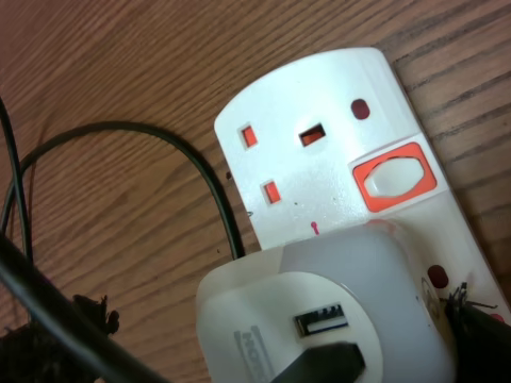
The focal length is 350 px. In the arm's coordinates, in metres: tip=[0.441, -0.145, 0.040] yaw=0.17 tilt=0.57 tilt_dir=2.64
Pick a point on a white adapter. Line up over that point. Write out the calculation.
White adapter: pixel (336, 287)
Spot straight below the gripper: (272, 316)
Gap right in the image ≈ 0.021 m
Gap up in the image ≈ 0.015 m
Image right, in the arm's axes = (cos(yaw), sin(yaw)) = (cos(0.17), sin(0.17)) = (0.986, 0.169)
Image up, in the arm's axes = (-sin(yaw), cos(yaw)) = (-0.169, 0.986)
Move = gap right · image right + gap up · image up = 0.021 · (0.986, 0.169) + 0.015 · (-0.169, 0.986) = (0.018, 0.018) m
Goal = tip + move = (0.441, -0.145) + (0.018, 0.018) = (0.459, -0.127) m
Distance to move = √(0.018² + 0.018²) = 0.025 m
Lined up to begin with (within 0.02 m)? 0.025 ≥ 0.02, so no
